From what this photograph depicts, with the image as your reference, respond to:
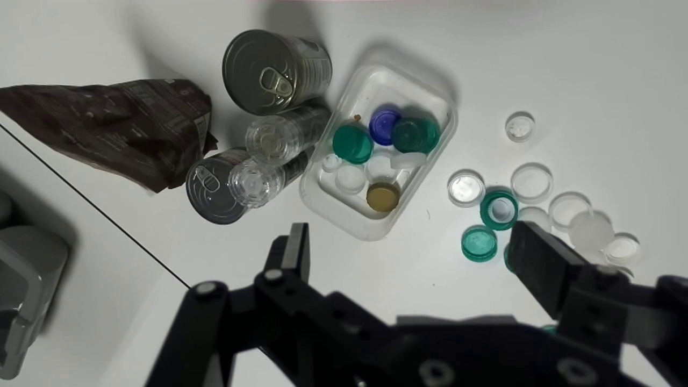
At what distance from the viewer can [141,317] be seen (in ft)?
2.135

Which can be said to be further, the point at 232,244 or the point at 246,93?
the point at 232,244

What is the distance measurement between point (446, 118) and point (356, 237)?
0.186 metres

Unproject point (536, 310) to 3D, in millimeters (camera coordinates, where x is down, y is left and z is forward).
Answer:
(141, -238, 443)

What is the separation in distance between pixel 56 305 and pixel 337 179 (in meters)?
0.646

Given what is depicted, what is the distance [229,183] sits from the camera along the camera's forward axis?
1.150 feet

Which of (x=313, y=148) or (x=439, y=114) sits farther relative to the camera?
(x=313, y=148)

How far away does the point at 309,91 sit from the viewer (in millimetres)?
371

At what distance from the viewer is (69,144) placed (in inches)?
12.91

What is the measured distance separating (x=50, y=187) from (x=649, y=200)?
82.8 centimetres

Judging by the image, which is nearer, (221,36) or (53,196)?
(221,36)

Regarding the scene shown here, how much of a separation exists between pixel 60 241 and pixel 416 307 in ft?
1.997

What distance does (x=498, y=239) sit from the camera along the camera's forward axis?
42.7 cm

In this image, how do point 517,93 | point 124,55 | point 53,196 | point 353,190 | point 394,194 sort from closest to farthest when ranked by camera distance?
point 517,93 → point 394,194 → point 353,190 → point 124,55 → point 53,196

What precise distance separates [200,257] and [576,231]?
501mm

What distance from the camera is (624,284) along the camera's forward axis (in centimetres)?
10.9

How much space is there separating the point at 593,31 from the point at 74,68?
0.632 metres

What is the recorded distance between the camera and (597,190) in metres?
0.382

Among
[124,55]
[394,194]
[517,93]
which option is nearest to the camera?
[517,93]

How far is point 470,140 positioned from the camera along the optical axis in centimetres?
40.1

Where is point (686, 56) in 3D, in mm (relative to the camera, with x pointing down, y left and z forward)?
(-121, -309, 328)

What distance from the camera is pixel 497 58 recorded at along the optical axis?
36.9cm

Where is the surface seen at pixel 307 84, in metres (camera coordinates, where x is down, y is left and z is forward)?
(-0.105, 0.030, 0.356)
